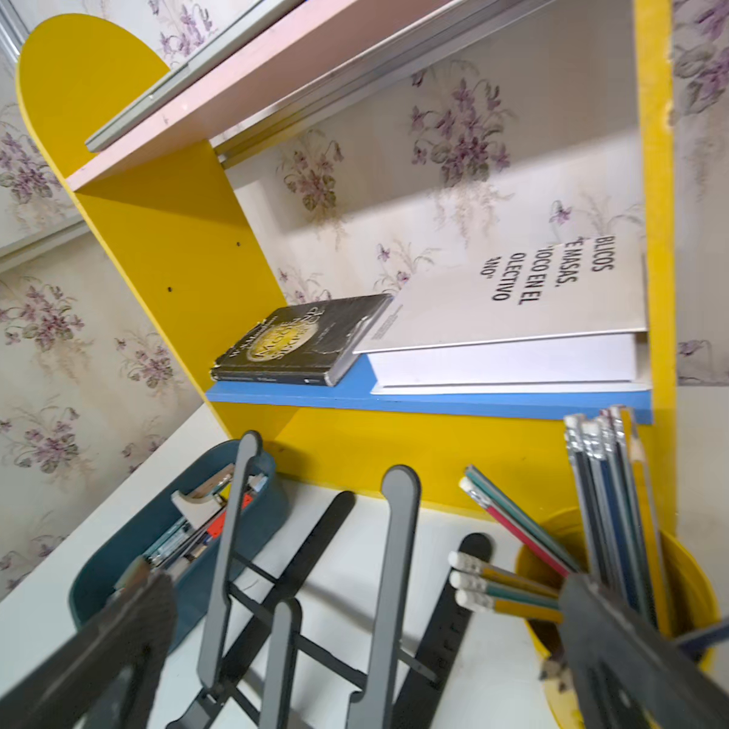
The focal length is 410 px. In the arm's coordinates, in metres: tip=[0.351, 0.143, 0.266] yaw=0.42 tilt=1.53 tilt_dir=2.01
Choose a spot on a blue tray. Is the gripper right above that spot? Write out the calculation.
Blue tray: at (266, 512)
Spot straight below the gripper: below the image
Offset right in the image ~ -0.204 m
Offset up in the image ~ 0.276 m
Image right, in the arm's axes = (cos(yaw), sin(yaw)) = (cos(0.42), sin(0.42)) = (0.913, 0.408)
Image up, in the arm's axes = (-sin(yaw), cos(yaw)) = (-0.408, 0.913)
Move = offset right * image right + offset up * image up = -0.204 * (0.913, 0.408) + 0.276 * (-0.408, 0.913) = (-0.299, 0.169) m
Goal = tip + move = (0.351, 0.143) + (-0.299, 0.169) = (0.052, 0.312) m
Distance to move = sqrt((-0.299)**2 + 0.169**2) = 0.343 m
Lined up (within 0.02 m)? 0.343 >= 0.02, so no
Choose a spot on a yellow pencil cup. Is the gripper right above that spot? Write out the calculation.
Yellow pencil cup: at (692, 596)
Spot straight below the gripper: below the image
Offset right in the image ~ 0.120 m
Offset up in the image ~ 0.073 m
Image right, in the arm's axes = (cos(yaw), sin(yaw)) = (cos(0.42), sin(0.42)) = (0.913, 0.408)
Image up, in the arm's axes = (-sin(yaw), cos(yaw)) = (-0.408, 0.913)
Move = offset right * image right + offset up * image up = 0.120 * (0.913, 0.408) + 0.073 * (-0.408, 0.913) = (0.080, 0.116) m
Goal = tip + move = (0.351, 0.143) + (0.080, 0.116) = (0.431, 0.259) m
Distance to move = sqrt(0.080**2 + 0.116**2) = 0.141 m
Lined up (within 0.02 m)? 0.141 >= 0.02, so no
